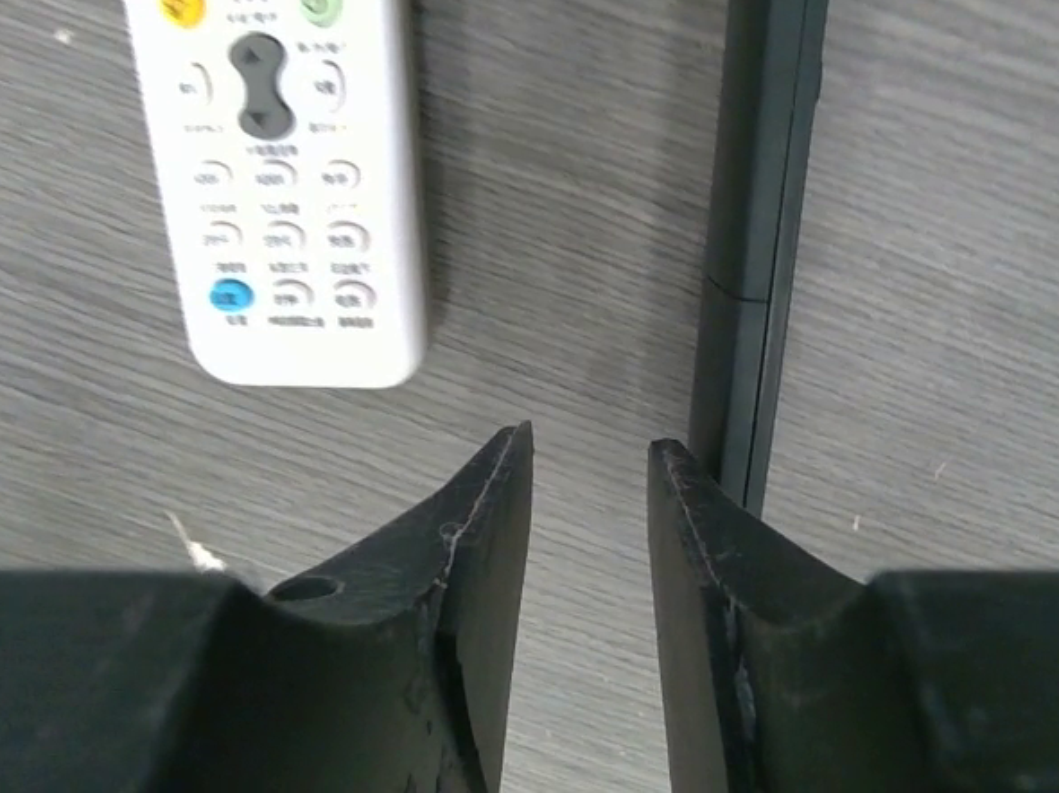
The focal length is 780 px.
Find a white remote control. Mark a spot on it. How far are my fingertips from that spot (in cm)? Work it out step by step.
Where the fingertips would meet: at (586, 453), depth: about 14.9 cm
White remote control: at (266, 11), depth: about 13.5 cm
Forward = object depth - fingertip depth = 13.5 - 14.9 = -1.4 cm
Right of the fingertips: about -5.6 cm
Down from the fingertips: about -7.9 cm
Total distance = sqrt(forward^2 + right^2 + down^2) = sqrt((-1.4)^2 + (-5.6)^2 + (-7.9)^2) = 9.8 cm
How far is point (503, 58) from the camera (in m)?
0.156
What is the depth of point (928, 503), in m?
0.181
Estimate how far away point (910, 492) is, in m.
0.180
